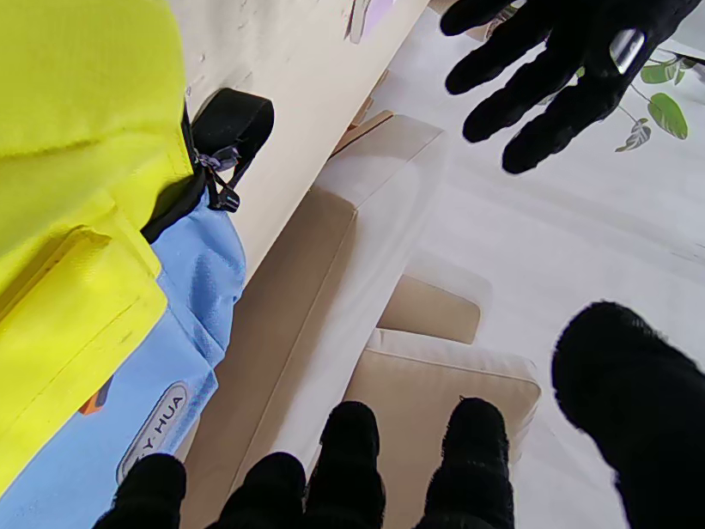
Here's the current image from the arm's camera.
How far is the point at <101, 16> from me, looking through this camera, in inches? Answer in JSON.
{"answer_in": 3.0}
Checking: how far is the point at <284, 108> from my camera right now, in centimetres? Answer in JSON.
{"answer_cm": 39.0}
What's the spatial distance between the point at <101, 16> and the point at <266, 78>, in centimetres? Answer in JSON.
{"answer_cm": 26.8}
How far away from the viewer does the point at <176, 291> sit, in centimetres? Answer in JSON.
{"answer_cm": 26.2}
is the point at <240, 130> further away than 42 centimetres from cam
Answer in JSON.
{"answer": false}
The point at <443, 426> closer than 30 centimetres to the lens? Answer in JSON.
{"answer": false}
